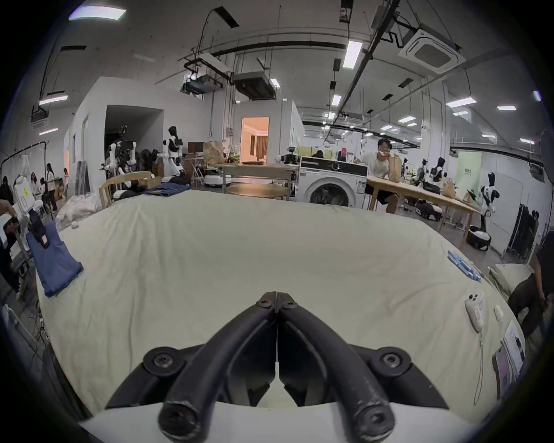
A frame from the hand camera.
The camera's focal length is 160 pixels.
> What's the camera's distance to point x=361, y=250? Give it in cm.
47.9 cm.
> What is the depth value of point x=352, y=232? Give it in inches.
23.9 in.
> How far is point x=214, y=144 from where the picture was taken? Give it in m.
1.418 m.
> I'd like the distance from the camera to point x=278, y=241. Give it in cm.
50.3 cm.
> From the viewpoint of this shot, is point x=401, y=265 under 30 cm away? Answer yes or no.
No.
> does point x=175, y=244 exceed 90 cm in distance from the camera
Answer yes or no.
No.
